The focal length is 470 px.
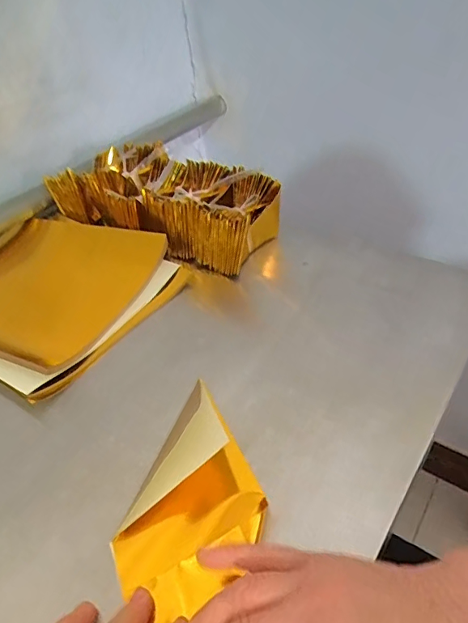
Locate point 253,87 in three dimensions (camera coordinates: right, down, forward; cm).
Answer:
(3.2, -36.3, 75.8)

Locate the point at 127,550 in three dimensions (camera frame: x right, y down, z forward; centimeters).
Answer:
(-7.1, 16.0, 31.3)

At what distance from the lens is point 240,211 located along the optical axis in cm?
51.5

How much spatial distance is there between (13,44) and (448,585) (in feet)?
2.29

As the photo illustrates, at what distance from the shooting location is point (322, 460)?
346 millimetres

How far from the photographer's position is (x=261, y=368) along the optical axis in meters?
0.42

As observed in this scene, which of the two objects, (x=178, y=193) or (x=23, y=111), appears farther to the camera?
(x=23, y=111)

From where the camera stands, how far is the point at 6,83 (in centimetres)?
58.9

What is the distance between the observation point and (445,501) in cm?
104.8

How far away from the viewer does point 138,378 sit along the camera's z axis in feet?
1.40

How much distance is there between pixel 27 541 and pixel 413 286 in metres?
0.41

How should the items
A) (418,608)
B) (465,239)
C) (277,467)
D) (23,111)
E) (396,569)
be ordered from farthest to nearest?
(465,239) → (23,111) → (277,467) → (396,569) → (418,608)

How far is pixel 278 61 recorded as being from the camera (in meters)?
0.66

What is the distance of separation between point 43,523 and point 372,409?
0.26 metres

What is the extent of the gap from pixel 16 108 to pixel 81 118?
0.11 m

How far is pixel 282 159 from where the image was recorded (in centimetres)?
85.4

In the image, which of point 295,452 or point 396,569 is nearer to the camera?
point 396,569

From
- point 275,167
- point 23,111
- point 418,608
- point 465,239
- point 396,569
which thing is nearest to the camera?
point 418,608

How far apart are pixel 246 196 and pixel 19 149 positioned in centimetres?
32.5

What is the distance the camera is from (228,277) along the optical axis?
1.727 feet

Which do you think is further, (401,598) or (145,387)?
(145,387)

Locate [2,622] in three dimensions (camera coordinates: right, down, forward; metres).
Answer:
(-0.143, 0.192, 0.289)

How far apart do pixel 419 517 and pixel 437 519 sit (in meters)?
0.04
